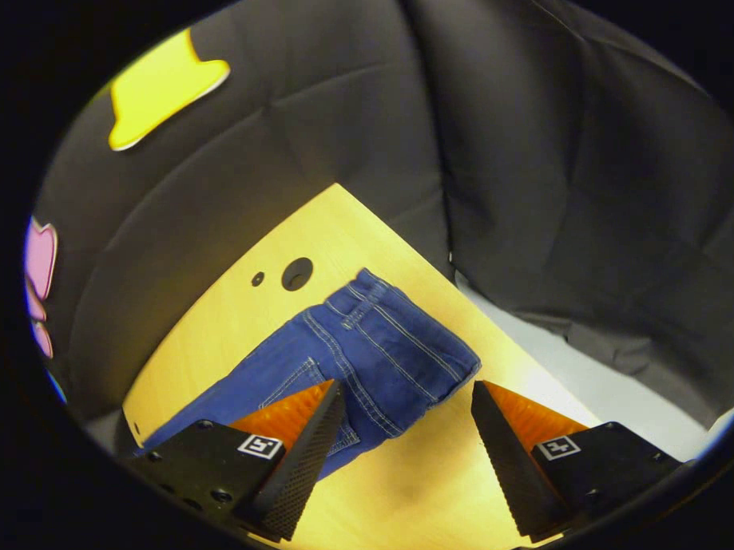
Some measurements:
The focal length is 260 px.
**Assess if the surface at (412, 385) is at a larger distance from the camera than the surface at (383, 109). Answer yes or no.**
No

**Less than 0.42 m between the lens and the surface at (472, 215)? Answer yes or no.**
No

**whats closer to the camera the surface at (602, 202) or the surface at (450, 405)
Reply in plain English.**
In the depth comparison of the surface at (602, 202) and the surface at (450, 405), the closer one is the surface at (450, 405).

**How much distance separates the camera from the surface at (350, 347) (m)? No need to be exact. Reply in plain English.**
The surface at (350, 347) has a depth from the camera of 0.24 m.

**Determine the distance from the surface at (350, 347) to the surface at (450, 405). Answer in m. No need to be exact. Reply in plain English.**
The straight-line distance between the surface at (350, 347) and the surface at (450, 405) is 0.11 m.

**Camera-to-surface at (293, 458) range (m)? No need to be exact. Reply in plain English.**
The surface at (293, 458) has a depth from the camera of 0.06 m.

